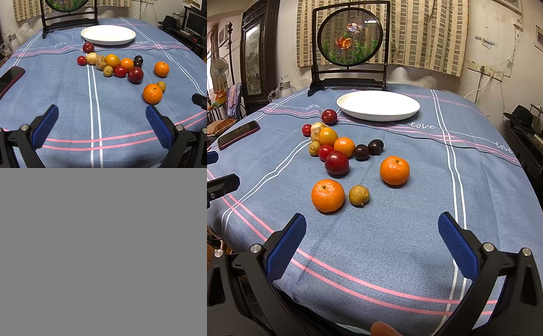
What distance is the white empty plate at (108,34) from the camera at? approximately 50.1 cm
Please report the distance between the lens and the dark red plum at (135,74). approximately 24.4 cm
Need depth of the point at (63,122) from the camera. approximately 18.0 cm
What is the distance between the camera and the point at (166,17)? approximately 104.3 cm
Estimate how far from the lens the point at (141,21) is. approximately 70.2 cm
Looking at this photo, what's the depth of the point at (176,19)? approximately 108.1 cm
